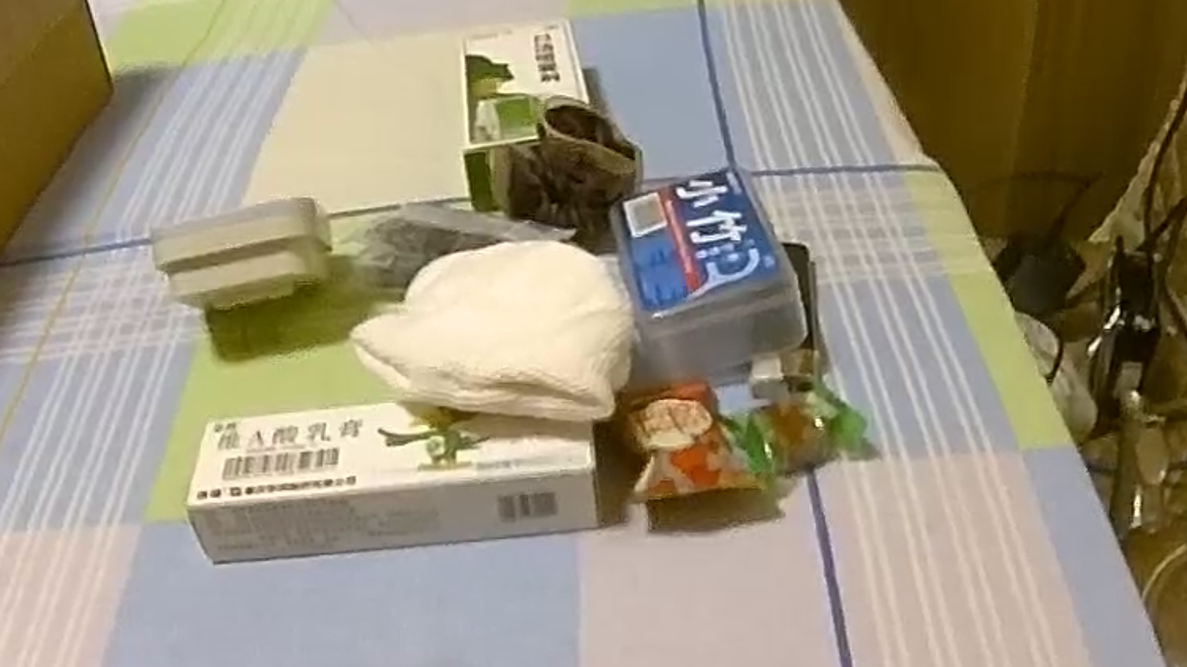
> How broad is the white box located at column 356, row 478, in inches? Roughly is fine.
To fit around the white box located at column 356, row 478, the fingers should spread 2 inches.
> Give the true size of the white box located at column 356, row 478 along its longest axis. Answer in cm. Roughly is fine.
End to end, the white box located at column 356, row 478 spans about 13 centimetres.
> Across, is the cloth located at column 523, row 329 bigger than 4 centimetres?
Yes.
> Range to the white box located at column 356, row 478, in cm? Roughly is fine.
The white box located at column 356, row 478 has a depth from the camera of 36 centimetres.
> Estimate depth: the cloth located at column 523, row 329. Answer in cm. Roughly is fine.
In camera coordinates, the cloth located at column 523, row 329 has a depth of 37 centimetres.
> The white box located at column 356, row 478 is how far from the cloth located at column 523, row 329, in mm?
The distance separating the cloth located at column 523, row 329 and the white box located at column 356, row 478 is roughly 69 millimetres.
